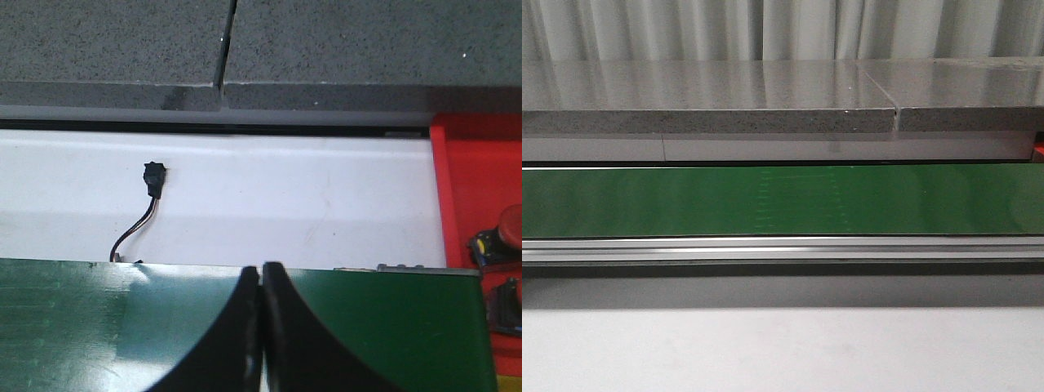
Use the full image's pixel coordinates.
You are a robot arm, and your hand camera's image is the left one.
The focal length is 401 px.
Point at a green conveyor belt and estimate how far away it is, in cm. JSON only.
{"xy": [384, 327], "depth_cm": 29.2}
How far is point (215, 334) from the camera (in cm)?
7.7
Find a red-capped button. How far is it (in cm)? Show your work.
Pixel: (507, 227)
Endpoints: (509, 207), (509, 245)
Apparent size = 245 - 207 = 38 px
True size: about 3.0 cm
Distance from the camera = focal length * true size / apparent size = 401 * 3.0 / 38 = 31.7 cm
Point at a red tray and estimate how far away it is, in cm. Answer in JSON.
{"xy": [477, 172], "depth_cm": 41.3}
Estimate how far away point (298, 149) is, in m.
0.450
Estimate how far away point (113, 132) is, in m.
0.484
